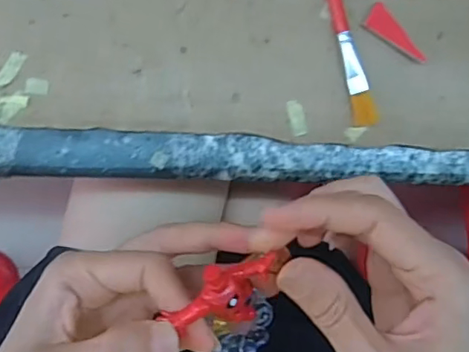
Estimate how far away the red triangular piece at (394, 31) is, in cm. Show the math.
Edge pixels: (369, 9), (423, 63)
Physical size ≈ 4.0 cm
Size in the image = √((423 − 369)² + (63 − 9)²) = 76 px
Focal length ≈ 540 px
Distance = focal length × physical size / size in the image = 540 × 4.0 / 76 = 28.4 cm
